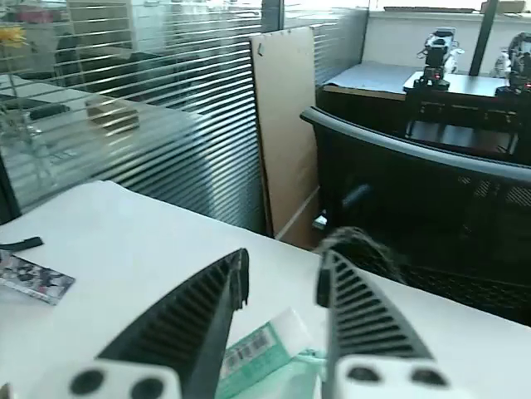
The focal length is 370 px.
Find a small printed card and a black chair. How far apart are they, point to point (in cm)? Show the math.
Small printed card: pixel (32, 278), depth ≈ 48.1 cm
Black chair: pixel (432, 207), depth ≈ 53.0 cm
Offset across the image ≈ 54.1 cm
Depth offset = 53.0 - 48.1 = 4.9 cm
Straight-line distance = √(offset across the image² + depth offset²) = √(54.1² + 4.9²) = 54.3 cm
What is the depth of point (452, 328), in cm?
44.0
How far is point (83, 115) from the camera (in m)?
0.717
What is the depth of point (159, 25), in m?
0.787
